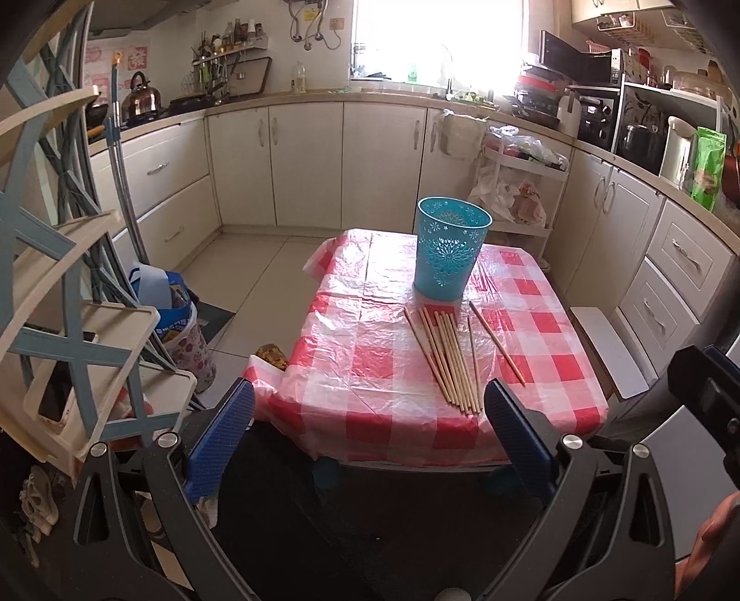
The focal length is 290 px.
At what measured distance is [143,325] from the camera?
316 millimetres

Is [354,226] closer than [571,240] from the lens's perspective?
No

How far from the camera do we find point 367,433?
328 mm

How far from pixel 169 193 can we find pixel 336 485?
135.0 centimetres

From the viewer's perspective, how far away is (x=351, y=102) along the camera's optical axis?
105.2 cm

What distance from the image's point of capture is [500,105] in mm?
1138

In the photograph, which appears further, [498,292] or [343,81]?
[343,81]

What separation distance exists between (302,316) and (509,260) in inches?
29.94

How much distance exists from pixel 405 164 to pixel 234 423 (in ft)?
4.38

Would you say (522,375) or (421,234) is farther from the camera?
(421,234)

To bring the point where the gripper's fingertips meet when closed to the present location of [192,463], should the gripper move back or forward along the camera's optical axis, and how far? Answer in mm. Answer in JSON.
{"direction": "back", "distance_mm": 71}

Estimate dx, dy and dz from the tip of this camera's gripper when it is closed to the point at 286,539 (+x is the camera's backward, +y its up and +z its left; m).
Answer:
(-0.088, -0.225, 0.088)

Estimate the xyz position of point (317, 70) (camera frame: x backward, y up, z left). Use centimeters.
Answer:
(-131.9, 142.3, 31.1)

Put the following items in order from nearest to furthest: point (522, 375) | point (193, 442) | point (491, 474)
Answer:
point (193, 442) → point (522, 375) → point (491, 474)

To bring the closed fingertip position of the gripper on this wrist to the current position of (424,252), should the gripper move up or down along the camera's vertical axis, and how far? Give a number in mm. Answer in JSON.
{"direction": "up", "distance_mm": 118}

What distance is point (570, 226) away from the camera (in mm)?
1077

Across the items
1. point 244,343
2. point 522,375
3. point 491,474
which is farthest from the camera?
point 244,343

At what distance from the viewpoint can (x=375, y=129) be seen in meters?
1.13

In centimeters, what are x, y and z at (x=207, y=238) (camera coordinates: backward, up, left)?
(-142.5, 35.8, 92.0)

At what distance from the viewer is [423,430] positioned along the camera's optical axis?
319 millimetres

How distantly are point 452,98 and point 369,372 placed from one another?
1502 millimetres

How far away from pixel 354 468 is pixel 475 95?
1.59 metres

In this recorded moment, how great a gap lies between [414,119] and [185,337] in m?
1.22

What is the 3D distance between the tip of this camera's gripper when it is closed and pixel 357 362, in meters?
0.27

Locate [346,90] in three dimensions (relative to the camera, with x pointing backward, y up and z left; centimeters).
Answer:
(-135.5, 125.1, 12.8)

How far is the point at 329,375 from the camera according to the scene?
1.210ft

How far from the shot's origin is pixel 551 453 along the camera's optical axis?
0.202 ft
